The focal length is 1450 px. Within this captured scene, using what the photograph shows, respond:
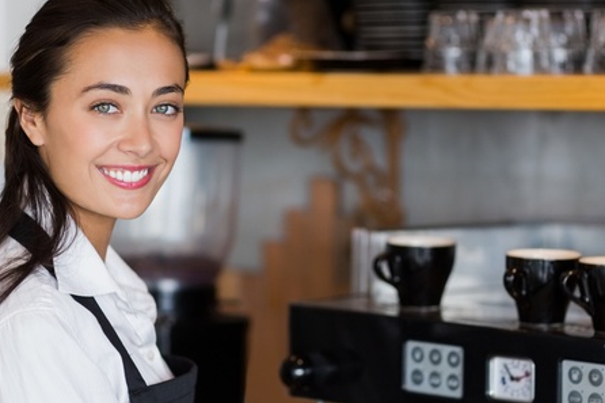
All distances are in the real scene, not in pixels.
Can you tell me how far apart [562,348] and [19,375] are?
0.60 m

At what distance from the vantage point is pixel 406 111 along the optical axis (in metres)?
2.88

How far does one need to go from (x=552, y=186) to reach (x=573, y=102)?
1.75 feet

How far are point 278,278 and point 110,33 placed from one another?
1643 millimetres

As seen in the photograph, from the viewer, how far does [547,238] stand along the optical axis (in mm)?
2314

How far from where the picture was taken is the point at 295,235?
10.2ft

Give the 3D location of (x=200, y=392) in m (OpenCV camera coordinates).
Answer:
(-0.19, 0.35, 2.67)

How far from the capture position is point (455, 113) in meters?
2.78

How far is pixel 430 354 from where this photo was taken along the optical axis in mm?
1738

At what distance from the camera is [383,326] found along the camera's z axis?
1.79m

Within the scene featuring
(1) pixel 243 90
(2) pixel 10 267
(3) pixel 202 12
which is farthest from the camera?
(3) pixel 202 12

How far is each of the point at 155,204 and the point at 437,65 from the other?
0.88 metres

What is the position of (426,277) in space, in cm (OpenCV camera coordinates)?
(16, 10, 181)

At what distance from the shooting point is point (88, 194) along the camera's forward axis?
5.08 ft

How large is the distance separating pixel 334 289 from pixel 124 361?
152cm

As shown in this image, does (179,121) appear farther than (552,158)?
No

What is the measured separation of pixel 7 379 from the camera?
1402 millimetres

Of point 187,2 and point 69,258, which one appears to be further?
point 187,2

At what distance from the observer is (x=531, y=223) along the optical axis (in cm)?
232

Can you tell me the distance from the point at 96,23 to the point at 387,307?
577 millimetres

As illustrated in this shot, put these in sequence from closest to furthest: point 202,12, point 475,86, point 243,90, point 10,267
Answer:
point 10,267 < point 475,86 < point 243,90 < point 202,12

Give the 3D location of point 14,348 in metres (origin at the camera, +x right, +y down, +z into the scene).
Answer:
(-0.28, 0.14, 1.41)

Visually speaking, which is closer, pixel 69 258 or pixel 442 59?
pixel 69 258
